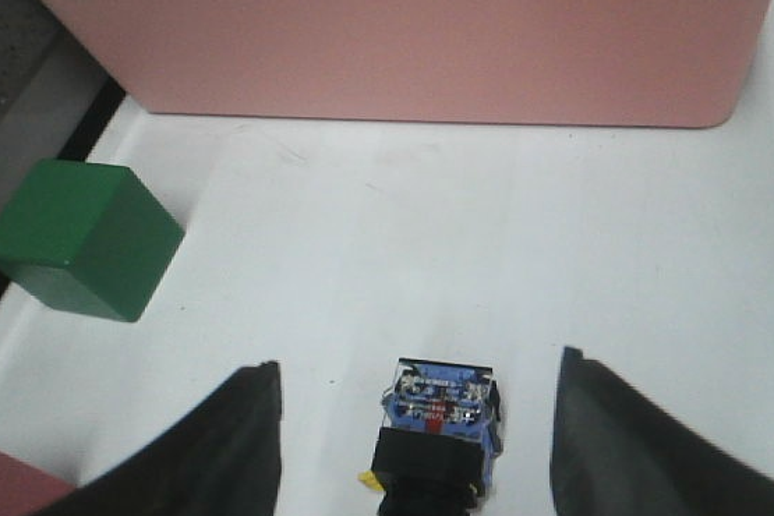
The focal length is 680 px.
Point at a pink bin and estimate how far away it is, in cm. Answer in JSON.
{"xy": [488, 34], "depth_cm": 26.1}
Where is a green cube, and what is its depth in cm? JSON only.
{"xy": [82, 236], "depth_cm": 26.5}
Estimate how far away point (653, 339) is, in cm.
24.1
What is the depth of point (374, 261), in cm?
28.6
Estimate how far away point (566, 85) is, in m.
0.28
